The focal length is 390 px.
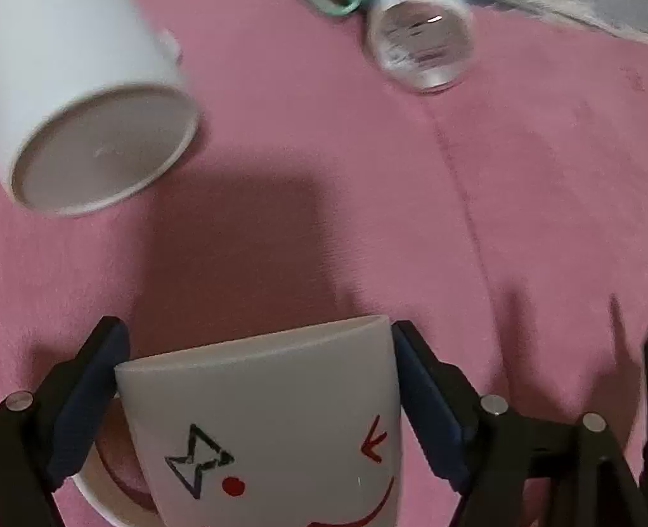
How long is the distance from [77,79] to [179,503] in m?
0.117

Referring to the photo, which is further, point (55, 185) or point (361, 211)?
point (361, 211)

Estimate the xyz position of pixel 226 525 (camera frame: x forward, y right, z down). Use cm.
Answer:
(7.5, -1.9, 6.3)

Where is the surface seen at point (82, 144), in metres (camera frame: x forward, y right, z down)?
(0.103, -0.077, -0.037)

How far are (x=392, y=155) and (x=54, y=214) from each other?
18.6 cm

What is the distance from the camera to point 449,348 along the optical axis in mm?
205

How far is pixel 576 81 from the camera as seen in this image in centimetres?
34.7

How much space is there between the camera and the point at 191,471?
7.6 cm

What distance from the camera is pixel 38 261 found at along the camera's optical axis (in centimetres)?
12.6

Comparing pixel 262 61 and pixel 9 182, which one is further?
pixel 262 61

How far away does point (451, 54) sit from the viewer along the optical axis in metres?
0.248

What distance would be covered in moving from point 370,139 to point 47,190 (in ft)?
0.575

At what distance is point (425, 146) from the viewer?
9.97 inches

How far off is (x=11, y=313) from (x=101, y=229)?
53 mm

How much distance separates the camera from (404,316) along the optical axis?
0.194 meters

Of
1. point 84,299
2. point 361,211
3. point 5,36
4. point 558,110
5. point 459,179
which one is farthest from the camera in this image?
point 558,110

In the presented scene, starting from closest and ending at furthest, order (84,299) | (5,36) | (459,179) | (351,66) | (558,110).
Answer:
1. (5,36)
2. (84,299)
3. (351,66)
4. (459,179)
5. (558,110)

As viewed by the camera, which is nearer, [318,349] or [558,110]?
[318,349]

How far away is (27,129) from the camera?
0.268ft

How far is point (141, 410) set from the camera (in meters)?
0.080

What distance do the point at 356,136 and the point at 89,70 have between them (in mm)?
158

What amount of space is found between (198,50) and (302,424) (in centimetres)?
20.2

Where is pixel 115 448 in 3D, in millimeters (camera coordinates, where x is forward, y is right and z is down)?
(120, -74, 72)
